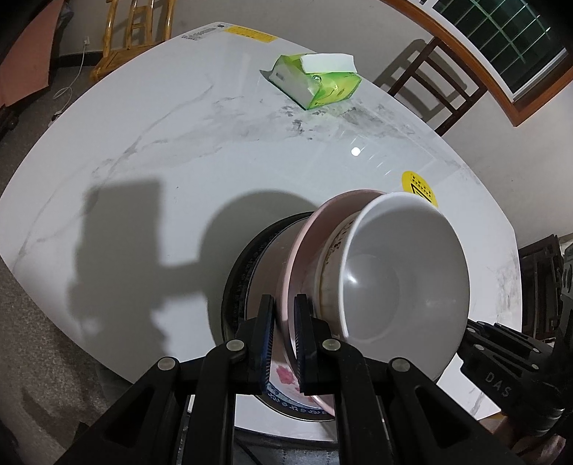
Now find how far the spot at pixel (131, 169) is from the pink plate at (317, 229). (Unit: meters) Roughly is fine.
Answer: 0.21 m
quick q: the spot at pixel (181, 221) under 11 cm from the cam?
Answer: no
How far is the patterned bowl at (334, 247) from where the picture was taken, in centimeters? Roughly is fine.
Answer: 11 cm
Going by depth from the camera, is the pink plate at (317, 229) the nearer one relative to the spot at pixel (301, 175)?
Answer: yes
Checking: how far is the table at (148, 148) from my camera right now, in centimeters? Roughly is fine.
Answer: 21 cm
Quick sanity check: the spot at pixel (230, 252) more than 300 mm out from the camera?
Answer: no
